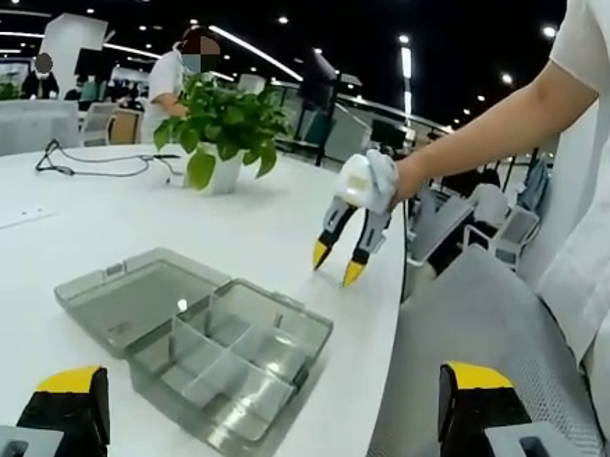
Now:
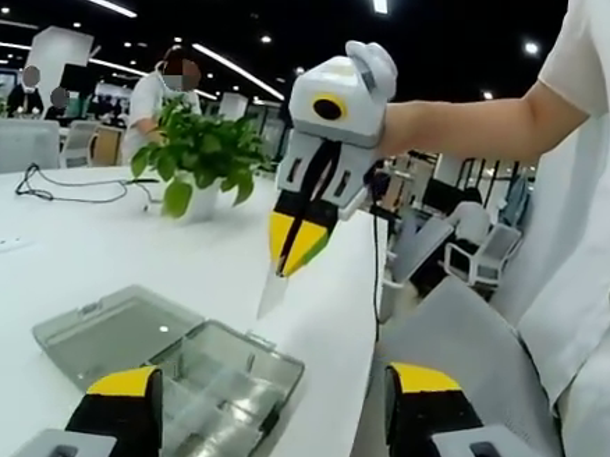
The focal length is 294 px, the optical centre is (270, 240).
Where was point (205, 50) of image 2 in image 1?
[221, 32]
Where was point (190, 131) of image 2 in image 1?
[212, 104]
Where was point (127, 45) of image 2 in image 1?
[142, 28]
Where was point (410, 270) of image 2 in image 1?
[429, 250]
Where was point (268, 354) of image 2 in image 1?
[295, 313]
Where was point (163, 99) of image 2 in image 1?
[183, 76]
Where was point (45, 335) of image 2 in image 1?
[67, 295]
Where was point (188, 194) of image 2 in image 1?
[211, 165]
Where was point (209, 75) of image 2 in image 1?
[226, 57]
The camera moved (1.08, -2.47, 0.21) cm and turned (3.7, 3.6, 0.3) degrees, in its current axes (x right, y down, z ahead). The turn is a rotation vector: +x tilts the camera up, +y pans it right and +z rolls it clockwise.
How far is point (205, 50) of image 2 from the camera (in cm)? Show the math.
Same point in image 1: (221, 32)
Lens distortion: too large to triangulate
Depth ≈ 438.0 cm
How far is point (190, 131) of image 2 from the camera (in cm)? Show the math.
Same point in image 1: (212, 104)
Lens distortion: too large to triangulate
Depth ≈ 66.5 cm
